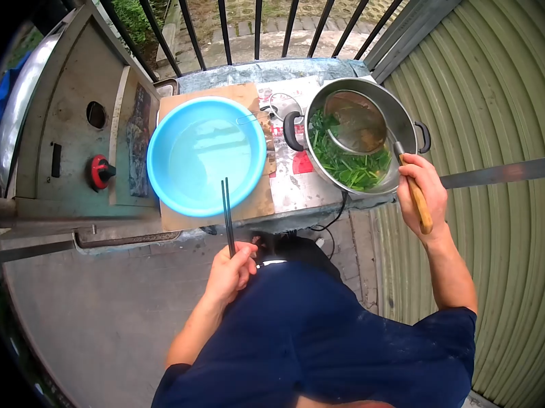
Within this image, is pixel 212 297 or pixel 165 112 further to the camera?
pixel 165 112

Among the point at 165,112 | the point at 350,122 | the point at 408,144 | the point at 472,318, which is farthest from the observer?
the point at 165,112

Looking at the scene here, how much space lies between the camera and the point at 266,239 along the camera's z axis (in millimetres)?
1437

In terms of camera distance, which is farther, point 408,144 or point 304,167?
point 304,167

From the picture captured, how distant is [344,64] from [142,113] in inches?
31.11

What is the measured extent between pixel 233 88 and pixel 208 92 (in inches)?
3.78

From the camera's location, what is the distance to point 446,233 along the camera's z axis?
0.916ft

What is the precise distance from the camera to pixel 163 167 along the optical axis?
1.893ft

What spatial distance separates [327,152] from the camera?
561 millimetres

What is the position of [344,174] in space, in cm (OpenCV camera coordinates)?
(20.2, -8.4, 56.2)

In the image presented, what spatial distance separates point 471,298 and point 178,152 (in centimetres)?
86.8

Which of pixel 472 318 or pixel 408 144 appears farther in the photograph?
pixel 408 144

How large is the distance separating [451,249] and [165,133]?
75.3cm

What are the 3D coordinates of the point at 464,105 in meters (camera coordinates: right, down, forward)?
(0.726, -0.385, 0.476)

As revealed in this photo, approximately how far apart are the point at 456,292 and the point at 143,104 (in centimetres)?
94.1

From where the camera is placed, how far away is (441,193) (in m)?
0.245

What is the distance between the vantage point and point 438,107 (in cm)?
62.3

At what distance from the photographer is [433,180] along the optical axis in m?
0.251

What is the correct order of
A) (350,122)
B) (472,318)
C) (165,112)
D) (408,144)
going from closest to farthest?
(472,318), (408,144), (350,122), (165,112)

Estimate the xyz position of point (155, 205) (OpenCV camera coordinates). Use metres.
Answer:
(-0.374, 0.006, 0.593)

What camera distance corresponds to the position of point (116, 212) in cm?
38.6

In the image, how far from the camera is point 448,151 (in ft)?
2.090

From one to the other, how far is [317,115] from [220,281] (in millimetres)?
505
